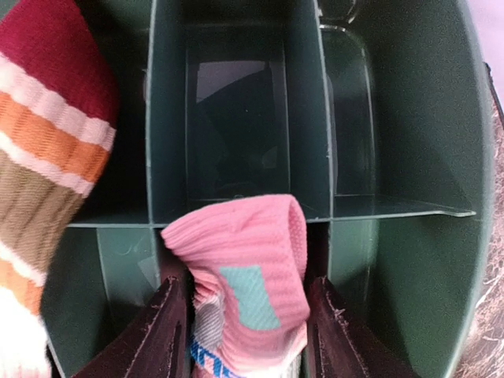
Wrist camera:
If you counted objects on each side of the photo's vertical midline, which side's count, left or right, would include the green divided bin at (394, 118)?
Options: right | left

right

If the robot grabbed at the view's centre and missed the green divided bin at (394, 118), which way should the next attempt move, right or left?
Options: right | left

right

